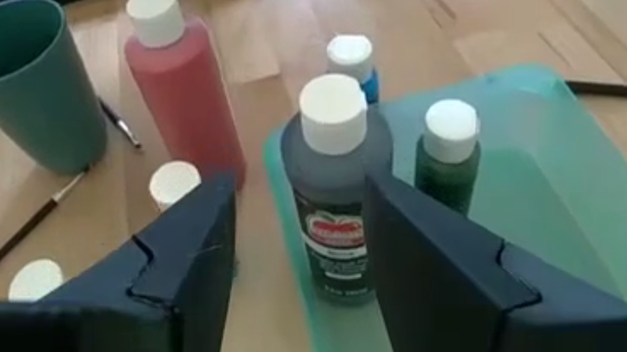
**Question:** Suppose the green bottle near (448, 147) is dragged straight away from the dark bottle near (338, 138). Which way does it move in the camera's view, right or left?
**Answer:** Right

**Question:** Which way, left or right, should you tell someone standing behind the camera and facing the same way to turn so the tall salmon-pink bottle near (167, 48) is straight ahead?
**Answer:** Left

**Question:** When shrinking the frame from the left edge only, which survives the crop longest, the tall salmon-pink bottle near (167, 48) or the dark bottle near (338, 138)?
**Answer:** The dark bottle

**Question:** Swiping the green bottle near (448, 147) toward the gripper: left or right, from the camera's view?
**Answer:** Left

